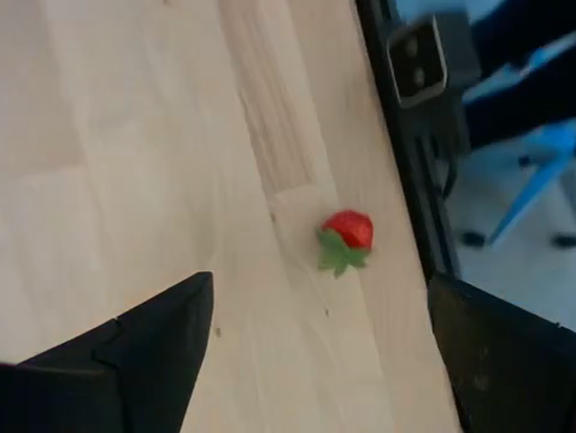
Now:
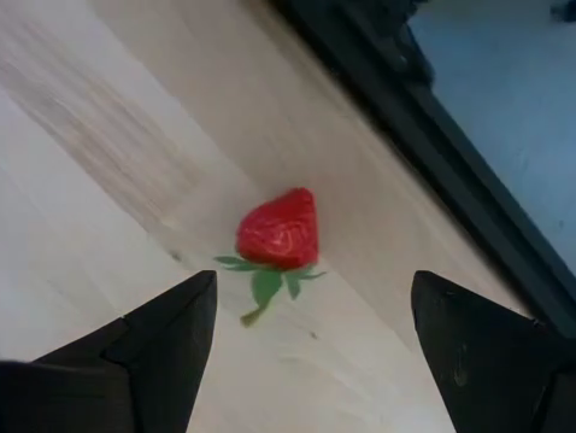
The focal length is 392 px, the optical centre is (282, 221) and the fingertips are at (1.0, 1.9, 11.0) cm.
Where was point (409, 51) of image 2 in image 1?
[444, 180]
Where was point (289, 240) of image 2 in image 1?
[364, 232]
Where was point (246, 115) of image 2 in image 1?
[352, 159]
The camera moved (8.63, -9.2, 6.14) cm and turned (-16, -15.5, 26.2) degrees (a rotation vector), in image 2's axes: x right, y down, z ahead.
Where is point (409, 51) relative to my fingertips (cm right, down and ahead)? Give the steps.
Same point in image 1: (444, 180)
Lens distortion: small
Without the rotation = (444, 180) rotated by (16, 15.5, -26.2) degrees = (535, -70)
Shift in x = 535 − 409 = 126 px
Pixels from centre = 535 − 282 = 253 px
Depth = (focal length × move right − pixels from centre × move ahead) / shift = (392 × 8.63 − 253 × 6.14) / 126 = (3382.96 − 1553.42) / 126 = 1829.54 / 126 = 14.5 cm
Right of the camera = (x − centre x) × depth / focal length = (409 − 282) × 14.5 / 392 = 4.7 cm
Down from the camera = (y − centre y) × depth / focal length = (51 − 221) × 14.5 / 392 = -6.3 cm
Offset = (right, down, depth) − fingertips = (4.7, -6.3, 14.5) − (1.0, 1.9, 11.0) = (3.7, -8.2, 3.5) cm
Would closing now pinch that exact spot? no
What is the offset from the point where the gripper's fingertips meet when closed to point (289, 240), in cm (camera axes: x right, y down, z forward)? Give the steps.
Same point in image 1: (364, 232)
Lens distortion: small
Without the rotation = (364, 232) rotated by (16, 15.5, -26.2) degrees = (457, 49)
Shift in y = 49 − 240 = -191 px
Pixels from centre = 49 − 221 = -172 px
Depth = (focal length × move down − pixels from centre × move ahead) / shift = (392 × (-9.2) − (-172) × 6.14) / (-191) = (-3606.4 − (-1056.08)) / (-191) = -2550.32 / (-191) = 13.4 cm
Right of the camera = (x − centre x) × depth / focal length = (289 − 282) × 13.4 / 392 = 0.2 cm
Down from the camera = (y − centre y) × depth / focal length = (240 − 221) × 13.4 / 392 = 0.6 cm
Offset = (right, down, depth) − fingertips = (0.2, 0.6, 13.4) − (1.0, 1.9, 11.0) = (-0.8, -1.3, 2.4) cm
Would closing now pinch that exact spot? no
